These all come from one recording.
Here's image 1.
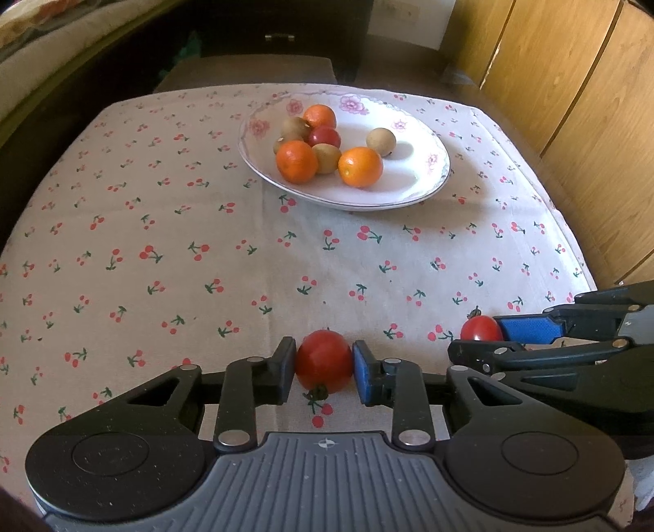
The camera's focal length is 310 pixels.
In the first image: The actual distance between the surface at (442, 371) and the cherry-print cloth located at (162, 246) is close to 208 millimeters.
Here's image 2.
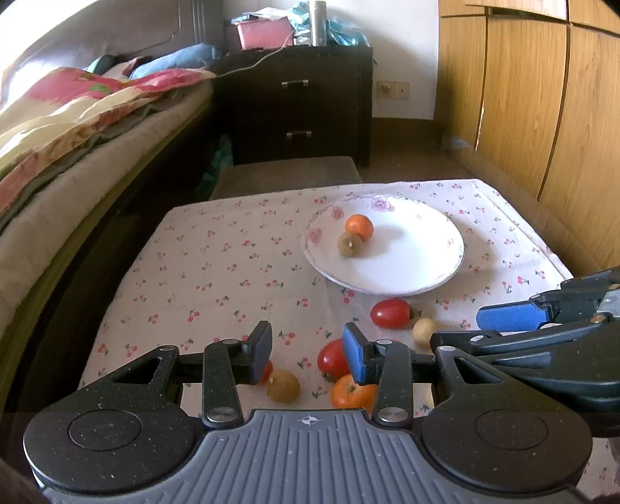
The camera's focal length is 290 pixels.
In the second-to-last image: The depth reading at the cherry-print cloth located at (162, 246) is 197 millimeters.
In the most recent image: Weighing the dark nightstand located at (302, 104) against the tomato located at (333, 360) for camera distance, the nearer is the tomato.
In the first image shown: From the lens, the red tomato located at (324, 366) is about 139 millimeters away.
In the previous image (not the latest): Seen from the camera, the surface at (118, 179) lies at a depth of 227 millimeters.
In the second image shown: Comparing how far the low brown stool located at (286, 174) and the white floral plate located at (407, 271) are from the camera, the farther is the low brown stool.
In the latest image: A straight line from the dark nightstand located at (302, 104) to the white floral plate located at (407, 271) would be 852 millimeters long.
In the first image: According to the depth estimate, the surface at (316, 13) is 682 millimeters from the camera.
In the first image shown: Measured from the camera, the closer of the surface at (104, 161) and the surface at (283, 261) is the surface at (283, 261).
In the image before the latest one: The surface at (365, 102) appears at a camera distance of 293 millimeters.
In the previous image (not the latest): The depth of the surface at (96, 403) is 133 millimeters.
